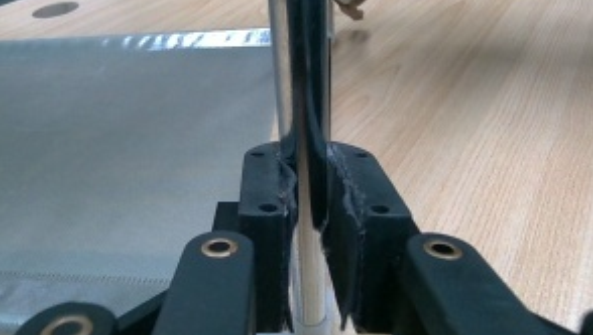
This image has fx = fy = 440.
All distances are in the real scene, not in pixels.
Kindly provide the distance between the point at <226, 237> and the point at <317, 172>. 1.0 inches
Of the point at <360, 172> and the point at <97, 79>, which is a longer way from the camera? the point at <97, 79>
Can you tell how far the point at <251, 237> is from the camera? 3.1 inches
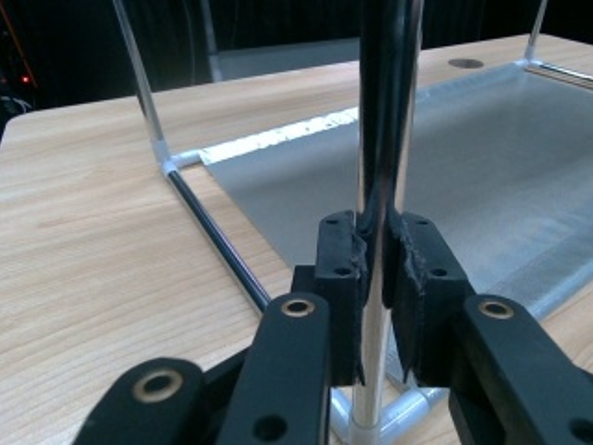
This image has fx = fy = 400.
Kindly provide the distance between the point at <267, 204> and the point at <180, 62>. 64.6 inches
Of the point at <334, 234> and the point at <180, 62>, which is a longer way from the camera? the point at <180, 62>
Can you tell how far the point at <28, 238> is from the camera? 10.8 inches
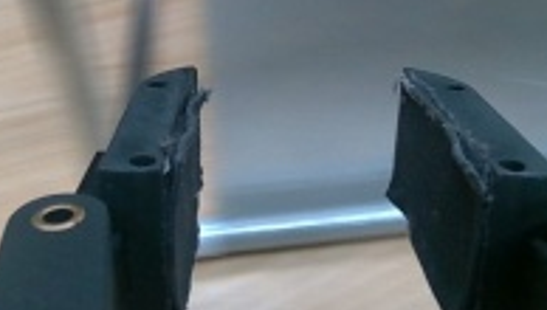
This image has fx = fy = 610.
Kindly provide the distance between the point at <421, 83> and the point at <85, 235>. 2.4 inches
Of the point at <38, 232> and the point at <421, 83>, which is a longer way from the camera? the point at <421, 83>
Can you tell how far the point at <373, 193> is from the camera? 8.4 inches
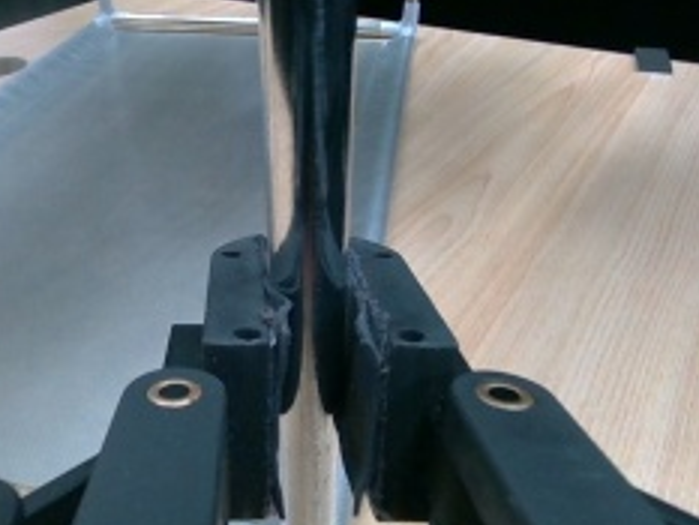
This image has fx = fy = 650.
Kindly provide the distance between the point at <466, 316> and the point at <607, 244>. 3.3 inches
Of the point at <466, 316> and the point at <310, 442>, which is a longer way from the camera? the point at <466, 316>
Can you tell how far the point at <643, 64> is from the camera? 19.0 inches
